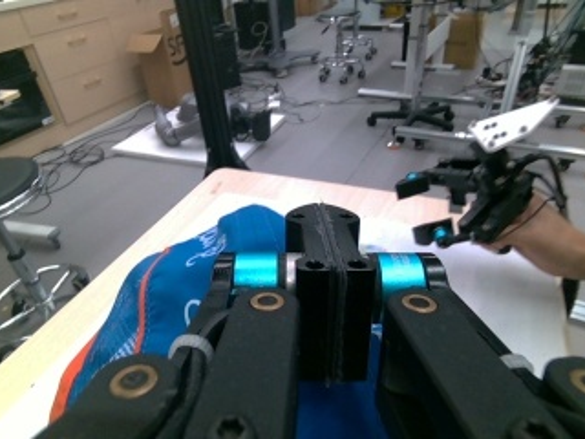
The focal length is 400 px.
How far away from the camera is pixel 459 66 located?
3.09 m

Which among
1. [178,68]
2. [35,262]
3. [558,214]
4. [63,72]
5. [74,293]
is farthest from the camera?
[178,68]

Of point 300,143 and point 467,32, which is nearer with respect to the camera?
point 300,143

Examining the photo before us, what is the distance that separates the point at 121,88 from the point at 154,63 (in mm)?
343

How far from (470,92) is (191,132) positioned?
1798mm

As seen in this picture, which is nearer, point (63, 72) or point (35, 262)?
point (35, 262)

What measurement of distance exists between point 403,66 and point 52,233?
279.3 cm

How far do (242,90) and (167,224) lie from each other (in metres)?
2.68

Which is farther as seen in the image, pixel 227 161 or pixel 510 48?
pixel 510 48

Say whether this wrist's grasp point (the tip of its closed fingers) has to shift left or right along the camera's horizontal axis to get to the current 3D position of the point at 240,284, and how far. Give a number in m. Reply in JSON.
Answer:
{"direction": "left", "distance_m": 0.017}

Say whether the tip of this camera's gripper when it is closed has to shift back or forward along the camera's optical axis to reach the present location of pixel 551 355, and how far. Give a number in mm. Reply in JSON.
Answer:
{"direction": "forward", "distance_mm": 295}

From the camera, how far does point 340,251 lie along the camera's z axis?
0.298 feet

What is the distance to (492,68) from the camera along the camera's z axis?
110.35 inches

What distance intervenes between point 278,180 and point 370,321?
2.244ft

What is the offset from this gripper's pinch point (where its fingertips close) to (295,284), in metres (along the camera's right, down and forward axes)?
(-0.005, 0.007, -0.028)

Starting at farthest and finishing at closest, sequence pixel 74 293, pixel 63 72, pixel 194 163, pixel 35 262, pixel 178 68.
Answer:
pixel 178 68 > pixel 63 72 > pixel 194 163 > pixel 35 262 > pixel 74 293

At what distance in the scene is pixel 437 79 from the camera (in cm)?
289.7

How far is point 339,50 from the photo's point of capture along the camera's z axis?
10.998 feet

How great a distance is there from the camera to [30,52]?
7.525 feet

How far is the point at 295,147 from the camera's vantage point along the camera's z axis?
2248mm

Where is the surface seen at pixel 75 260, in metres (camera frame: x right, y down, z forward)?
(-0.882, 0.167, 1.578)

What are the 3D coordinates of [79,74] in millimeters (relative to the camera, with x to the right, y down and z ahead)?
(-1422, -969, 2583)

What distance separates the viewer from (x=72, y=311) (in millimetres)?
512

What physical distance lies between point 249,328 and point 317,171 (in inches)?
77.50

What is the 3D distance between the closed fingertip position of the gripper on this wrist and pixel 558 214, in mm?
406

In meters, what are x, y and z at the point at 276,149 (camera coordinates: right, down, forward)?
(-0.091, -0.399, 2.253)

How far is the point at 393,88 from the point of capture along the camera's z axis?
2868 millimetres
